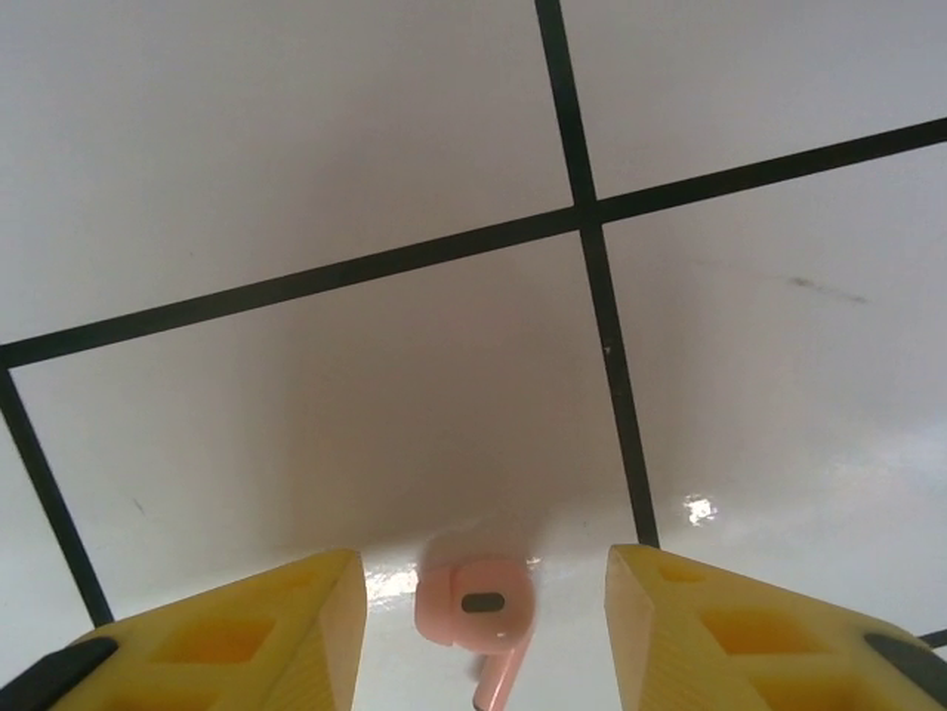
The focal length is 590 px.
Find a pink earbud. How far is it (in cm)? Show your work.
Position in the image: (475, 606)
Opposite edges: (422, 634), (530, 634)
Span in the image = 530 − 422 = 108 px
Real span ≈ 1.9 cm
Depth = focal length × real span / span in the image = 590 × 1.9 / 108 = 10.4 cm
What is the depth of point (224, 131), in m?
0.089
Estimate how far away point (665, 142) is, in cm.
9.5
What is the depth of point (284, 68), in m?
0.088
